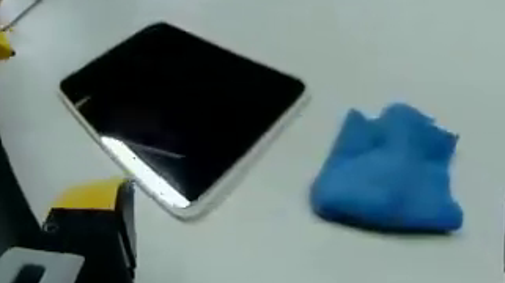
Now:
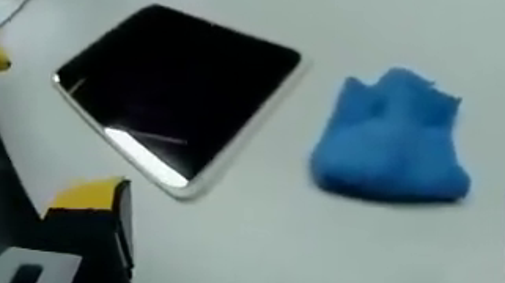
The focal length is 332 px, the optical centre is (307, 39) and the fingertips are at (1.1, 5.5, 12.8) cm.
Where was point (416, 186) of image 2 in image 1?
[412, 218]
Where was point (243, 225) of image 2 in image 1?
[243, 247]
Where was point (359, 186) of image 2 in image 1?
[357, 216]
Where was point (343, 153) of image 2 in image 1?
[343, 184]
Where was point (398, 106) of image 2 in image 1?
[398, 140]
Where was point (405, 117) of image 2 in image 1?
[404, 151]
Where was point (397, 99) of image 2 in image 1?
[397, 134]
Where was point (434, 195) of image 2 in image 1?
[430, 228]
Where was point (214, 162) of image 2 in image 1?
[217, 185]
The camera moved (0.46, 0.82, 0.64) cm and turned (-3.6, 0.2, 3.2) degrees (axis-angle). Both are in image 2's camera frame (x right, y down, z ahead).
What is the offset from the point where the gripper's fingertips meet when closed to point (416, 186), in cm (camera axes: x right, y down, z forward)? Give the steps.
Match in image 1: (412, 218)
Lens distortion: too large to triangulate
Estimated depth: about 17.1 cm
Right of the camera: about 6.2 cm
Down from the camera: about 8.5 cm
From the fingertips = (right, down, depth) - fingertips = (6.2, 8.5, 17.1) - (1.1, 5.5, 12.8) = (5.1, 3.0, 4.3) cm
Between the fingers? no
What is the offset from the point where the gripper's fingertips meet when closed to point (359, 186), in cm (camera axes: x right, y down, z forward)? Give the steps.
Match in image 1: (357, 216)
Lens distortion: too large to triangulate
Estimated depth: about 17.9 cm
Right of the camera: about 3.0 cm
Down from the camera: about 8.6 cm
From the fingertips = (right, down, depth) - fingertips = (3.0, 8.6, 17.9) - (1.1, 5.5, 12.8) = (1.9, 3.1, 5.1) cm
Between the fingers? no
